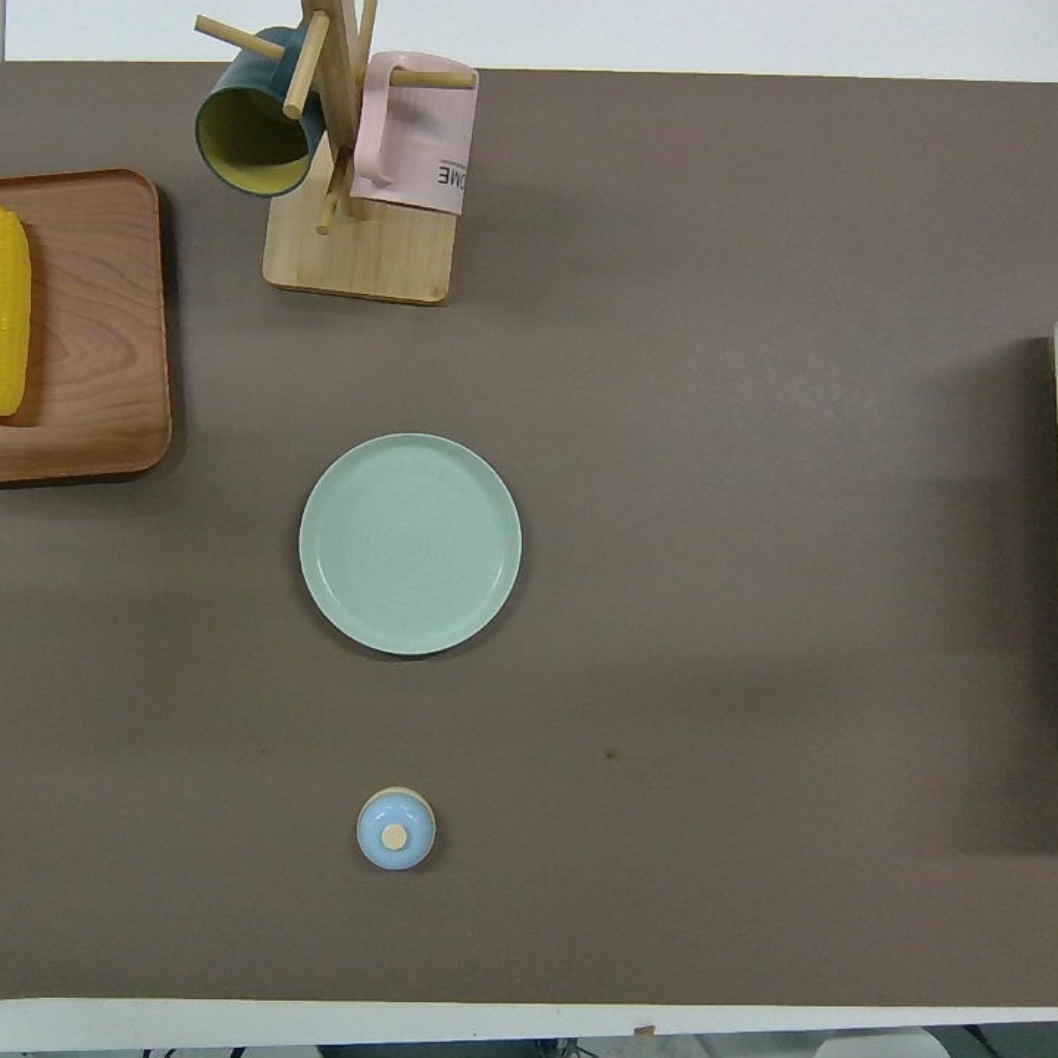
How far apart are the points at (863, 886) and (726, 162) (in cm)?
62.9
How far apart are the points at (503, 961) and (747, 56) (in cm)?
80.8
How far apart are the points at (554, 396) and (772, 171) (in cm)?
28.0
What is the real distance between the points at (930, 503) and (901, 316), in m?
0.166
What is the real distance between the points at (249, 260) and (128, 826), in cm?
49.3
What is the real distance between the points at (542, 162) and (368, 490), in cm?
32.9
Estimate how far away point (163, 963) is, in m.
0.815
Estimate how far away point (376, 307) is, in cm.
87.2
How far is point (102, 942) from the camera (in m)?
0.819
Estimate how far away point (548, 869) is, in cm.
83.2
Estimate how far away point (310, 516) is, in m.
0.845
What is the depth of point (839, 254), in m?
0.878
